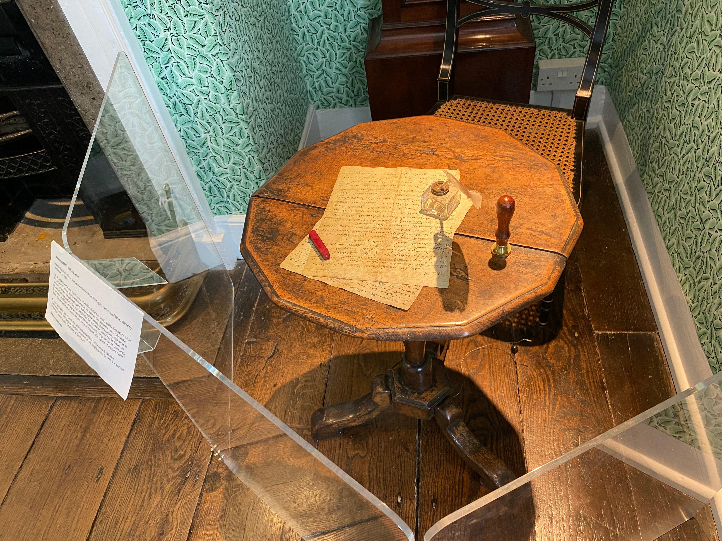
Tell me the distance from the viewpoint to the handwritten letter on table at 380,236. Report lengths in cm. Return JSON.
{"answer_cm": 100}

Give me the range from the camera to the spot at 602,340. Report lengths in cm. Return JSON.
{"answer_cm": 142}

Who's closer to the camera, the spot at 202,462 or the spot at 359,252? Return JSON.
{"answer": "spot at 359,252"}

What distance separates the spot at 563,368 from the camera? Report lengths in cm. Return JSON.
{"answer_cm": 138}

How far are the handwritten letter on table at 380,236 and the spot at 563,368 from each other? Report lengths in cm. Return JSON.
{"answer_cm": 59}

